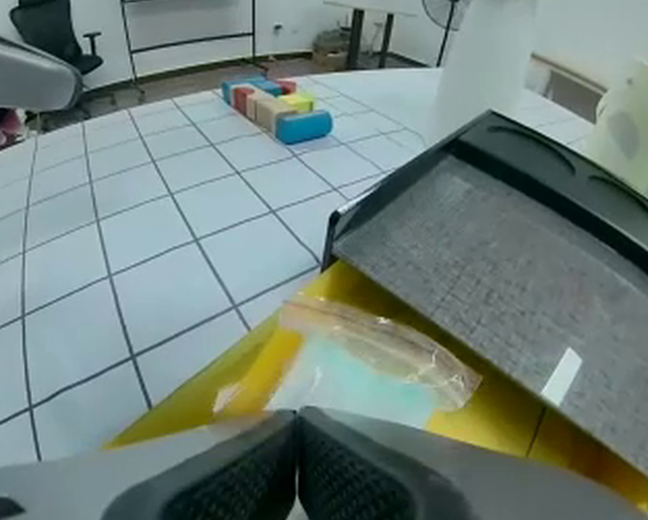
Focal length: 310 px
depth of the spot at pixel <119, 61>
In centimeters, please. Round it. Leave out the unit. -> 218
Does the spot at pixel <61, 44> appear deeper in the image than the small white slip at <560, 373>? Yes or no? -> yes
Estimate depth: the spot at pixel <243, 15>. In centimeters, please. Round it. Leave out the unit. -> 255
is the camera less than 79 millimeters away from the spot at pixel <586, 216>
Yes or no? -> no
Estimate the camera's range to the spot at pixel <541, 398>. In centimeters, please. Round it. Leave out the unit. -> 11
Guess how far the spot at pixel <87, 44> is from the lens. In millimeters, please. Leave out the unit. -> 1905
